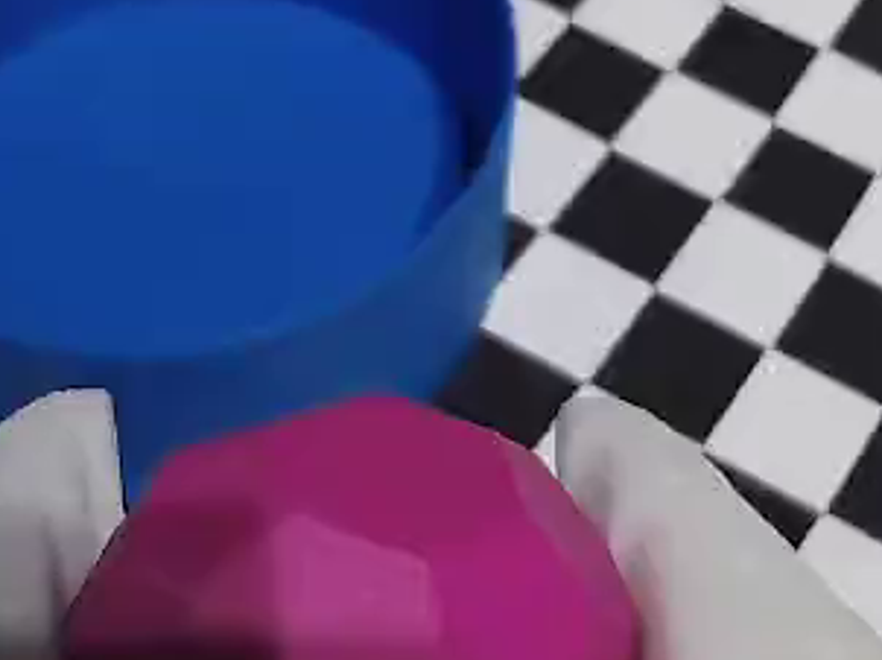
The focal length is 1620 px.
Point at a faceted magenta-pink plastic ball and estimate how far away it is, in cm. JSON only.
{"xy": [354, 632], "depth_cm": 8.0}
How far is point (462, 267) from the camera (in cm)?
21.7
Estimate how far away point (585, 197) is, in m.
0.254
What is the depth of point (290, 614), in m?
0.081
